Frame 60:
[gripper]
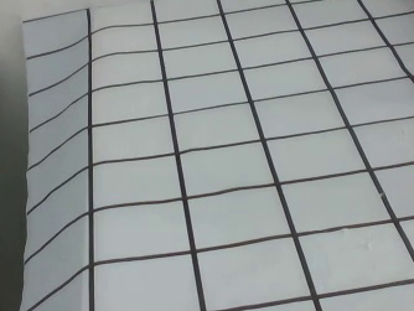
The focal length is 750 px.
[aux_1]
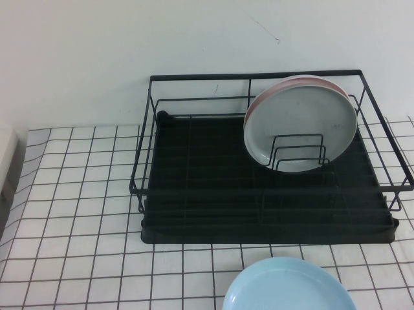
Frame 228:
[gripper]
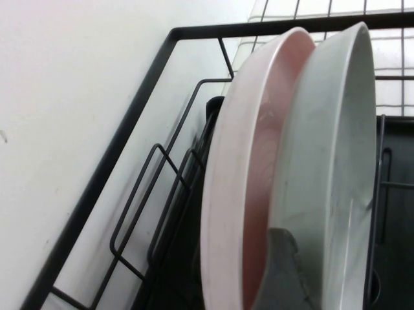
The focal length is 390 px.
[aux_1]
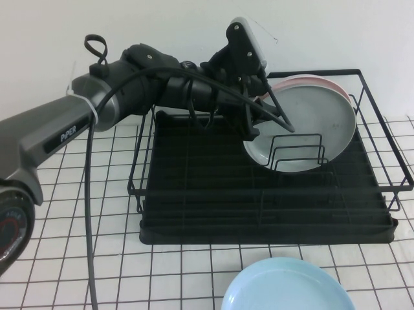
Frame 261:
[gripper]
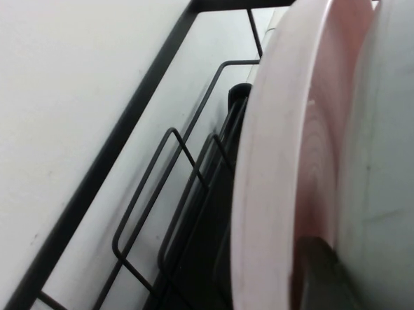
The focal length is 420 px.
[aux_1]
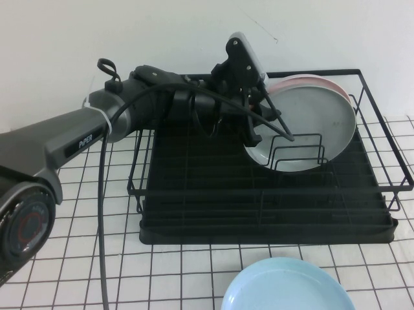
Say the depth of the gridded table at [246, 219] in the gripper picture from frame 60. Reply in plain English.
It's about 14.2 in away.
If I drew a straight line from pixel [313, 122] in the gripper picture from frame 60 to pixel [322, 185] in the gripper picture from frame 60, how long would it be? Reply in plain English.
Just about 2.2 in.
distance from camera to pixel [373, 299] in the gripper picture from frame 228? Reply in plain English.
It's roughly 9.4 in from the lens.
